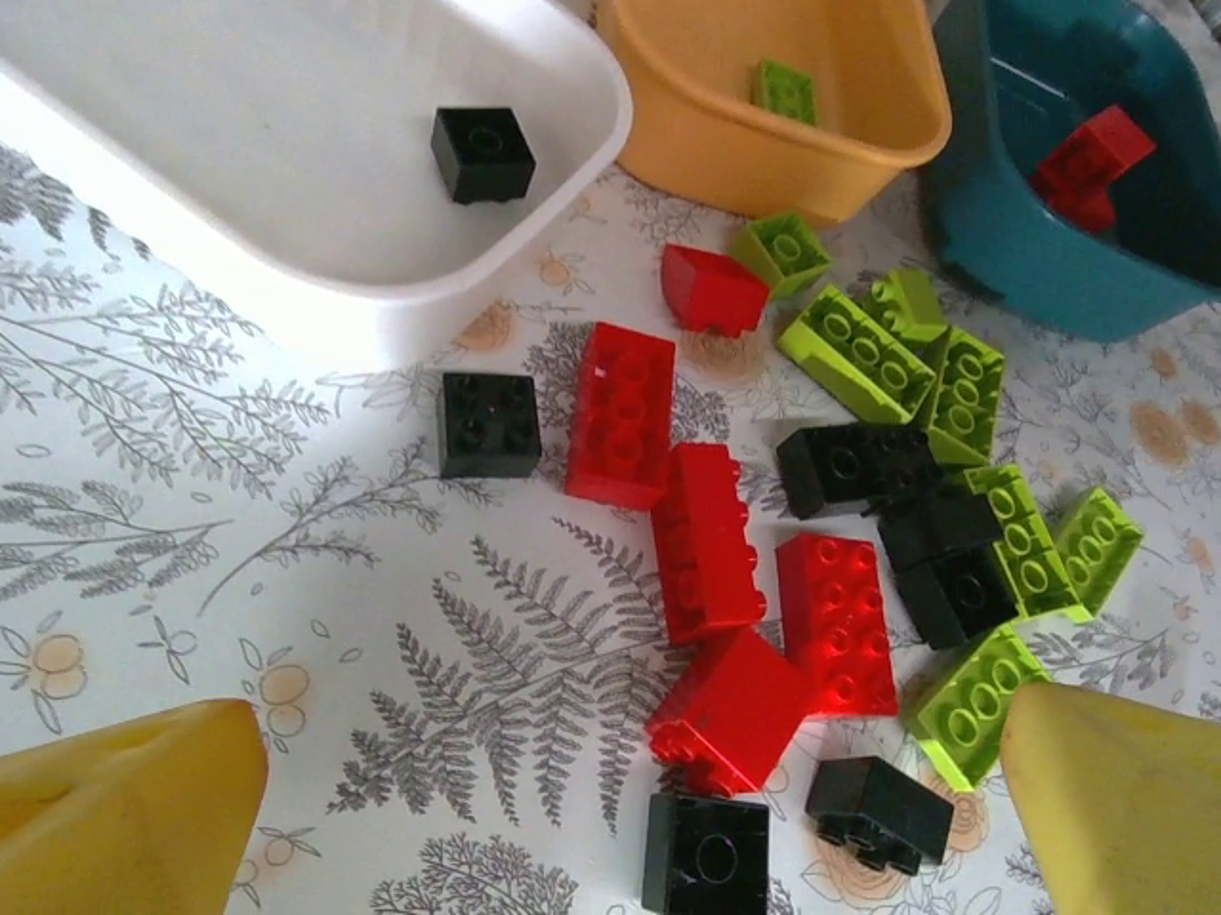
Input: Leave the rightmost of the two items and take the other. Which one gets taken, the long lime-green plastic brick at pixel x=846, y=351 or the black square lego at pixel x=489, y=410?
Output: The black square lego.
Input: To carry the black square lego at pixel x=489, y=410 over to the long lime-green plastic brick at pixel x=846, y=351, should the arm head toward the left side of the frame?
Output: No.
